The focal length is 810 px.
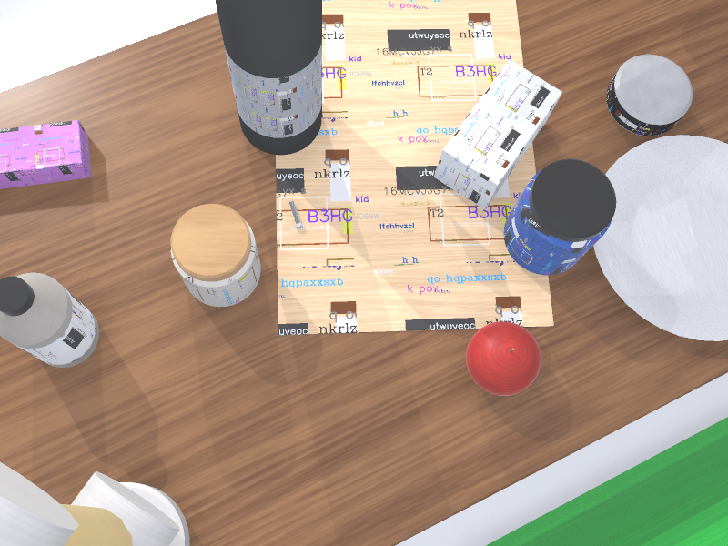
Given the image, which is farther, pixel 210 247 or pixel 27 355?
pixel 27 355

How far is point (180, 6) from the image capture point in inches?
70.13

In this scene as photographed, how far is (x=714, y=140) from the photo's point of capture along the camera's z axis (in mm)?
867

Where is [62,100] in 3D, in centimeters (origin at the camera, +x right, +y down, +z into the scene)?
(-32.2, -18.4, 86.1)

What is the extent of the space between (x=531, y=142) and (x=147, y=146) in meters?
0.410

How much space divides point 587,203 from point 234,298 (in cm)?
34.4

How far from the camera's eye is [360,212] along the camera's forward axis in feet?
2.754

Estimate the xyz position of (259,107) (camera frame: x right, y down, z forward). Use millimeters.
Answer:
(-98, -156, 761)

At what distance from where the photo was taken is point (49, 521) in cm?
36.7

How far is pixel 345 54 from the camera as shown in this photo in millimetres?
894

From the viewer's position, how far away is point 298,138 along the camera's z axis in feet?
2.717

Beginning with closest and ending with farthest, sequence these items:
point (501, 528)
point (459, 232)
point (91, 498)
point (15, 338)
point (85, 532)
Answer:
point (85, 532)
point (91, 498)
point (15, 338)
point (459, 232)
point (501, 528)

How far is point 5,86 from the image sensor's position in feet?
5.585

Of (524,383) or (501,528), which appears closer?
(524,383)

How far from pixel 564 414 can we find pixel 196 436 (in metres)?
0.357

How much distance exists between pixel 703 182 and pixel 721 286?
11.6 centimetres

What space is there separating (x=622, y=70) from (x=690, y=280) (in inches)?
9.27

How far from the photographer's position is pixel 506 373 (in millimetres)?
737

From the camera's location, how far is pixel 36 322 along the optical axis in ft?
2.193

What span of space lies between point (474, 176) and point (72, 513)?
1.576ft

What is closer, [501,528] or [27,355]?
[27,355]

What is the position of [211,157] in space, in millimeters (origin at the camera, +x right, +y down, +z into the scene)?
(-161, -121, 851)

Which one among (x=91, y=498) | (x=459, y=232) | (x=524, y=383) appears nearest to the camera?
(x=91, y=498)
